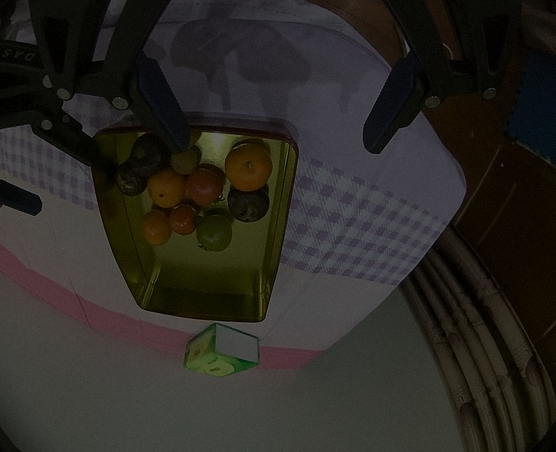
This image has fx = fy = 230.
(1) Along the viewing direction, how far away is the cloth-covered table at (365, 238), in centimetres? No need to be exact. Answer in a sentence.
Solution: The camera is 28 centimetres from the cloth-covered table at (365, 238).
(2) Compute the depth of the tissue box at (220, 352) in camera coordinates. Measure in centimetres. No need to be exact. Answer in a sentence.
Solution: Its depth is about 33 centimetres.
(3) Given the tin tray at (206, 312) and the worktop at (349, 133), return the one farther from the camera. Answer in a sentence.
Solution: I'd go with the tin tray.
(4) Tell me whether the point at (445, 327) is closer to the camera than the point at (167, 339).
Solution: nope
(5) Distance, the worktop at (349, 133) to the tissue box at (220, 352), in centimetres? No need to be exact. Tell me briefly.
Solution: Approximately 36 centimetres.
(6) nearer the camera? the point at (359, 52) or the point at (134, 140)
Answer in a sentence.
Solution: The point at (359, 52) is closest.
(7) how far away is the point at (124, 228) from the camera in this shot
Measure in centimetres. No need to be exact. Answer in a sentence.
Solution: The point at (124, 228) sits about 22 centimetres away.
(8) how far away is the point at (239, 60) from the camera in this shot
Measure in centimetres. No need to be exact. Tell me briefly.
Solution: Roughly 15 centimetres from the viewpoint.
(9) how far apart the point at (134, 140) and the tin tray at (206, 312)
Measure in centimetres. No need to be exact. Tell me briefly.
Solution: Close to 22 centimetres.
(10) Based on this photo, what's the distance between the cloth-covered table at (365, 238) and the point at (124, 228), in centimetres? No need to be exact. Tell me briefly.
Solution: Roughly 29 centimetres in a straight line.
